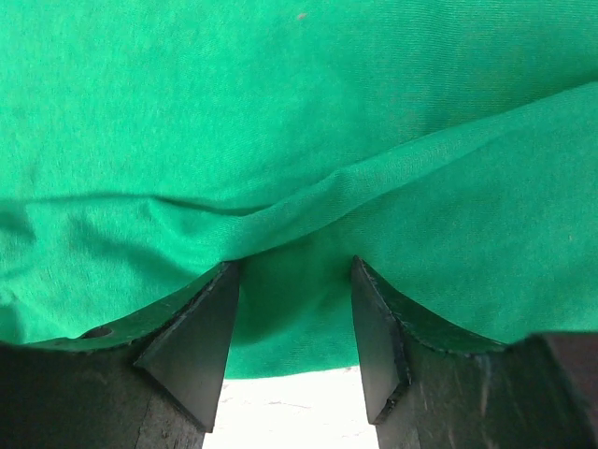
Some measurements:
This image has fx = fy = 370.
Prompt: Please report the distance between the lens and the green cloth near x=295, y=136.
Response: 12.7 cm.

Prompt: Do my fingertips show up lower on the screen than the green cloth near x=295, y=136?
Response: Yep.

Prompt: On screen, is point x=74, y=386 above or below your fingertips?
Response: Below.

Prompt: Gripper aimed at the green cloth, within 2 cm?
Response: Nope.

